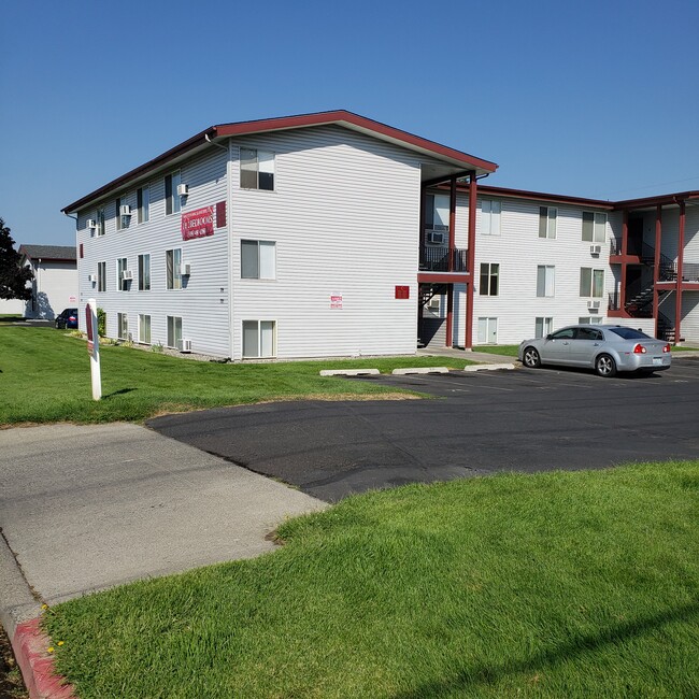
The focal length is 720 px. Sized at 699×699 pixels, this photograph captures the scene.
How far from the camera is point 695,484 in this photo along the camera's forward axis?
6.70 meters

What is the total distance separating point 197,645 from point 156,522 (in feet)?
8.27

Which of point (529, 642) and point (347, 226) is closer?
point (529, 642)

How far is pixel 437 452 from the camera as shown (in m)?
8.78

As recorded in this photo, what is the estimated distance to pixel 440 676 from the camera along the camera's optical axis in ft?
11.1

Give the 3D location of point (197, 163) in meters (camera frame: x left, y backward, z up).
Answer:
(5.26, -24.72, 6.41)

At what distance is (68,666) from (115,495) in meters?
3.42

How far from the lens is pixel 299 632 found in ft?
12.7

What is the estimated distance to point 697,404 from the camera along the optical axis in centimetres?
1433

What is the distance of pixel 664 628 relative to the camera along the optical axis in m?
3.79

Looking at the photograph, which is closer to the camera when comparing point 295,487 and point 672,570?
point 672,570

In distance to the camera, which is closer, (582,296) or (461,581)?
(461,581)

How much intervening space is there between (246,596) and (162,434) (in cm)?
590

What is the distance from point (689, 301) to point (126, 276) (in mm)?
28310

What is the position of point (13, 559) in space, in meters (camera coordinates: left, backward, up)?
(2.52, -5.36, -1.58)

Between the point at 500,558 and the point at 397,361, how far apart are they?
60.4 feet

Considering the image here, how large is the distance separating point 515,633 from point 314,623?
1088mm

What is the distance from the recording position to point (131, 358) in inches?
899

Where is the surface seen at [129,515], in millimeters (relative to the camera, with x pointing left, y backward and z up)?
(1937, -6301, -1463)

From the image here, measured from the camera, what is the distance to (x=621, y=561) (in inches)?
185

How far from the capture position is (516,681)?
3352 millimetres

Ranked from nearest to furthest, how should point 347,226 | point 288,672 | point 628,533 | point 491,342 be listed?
point 288,672 → point 628,533 → point 347,226 → point 491,342

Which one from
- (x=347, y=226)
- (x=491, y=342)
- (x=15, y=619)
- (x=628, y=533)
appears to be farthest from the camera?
(x=491, y=342)
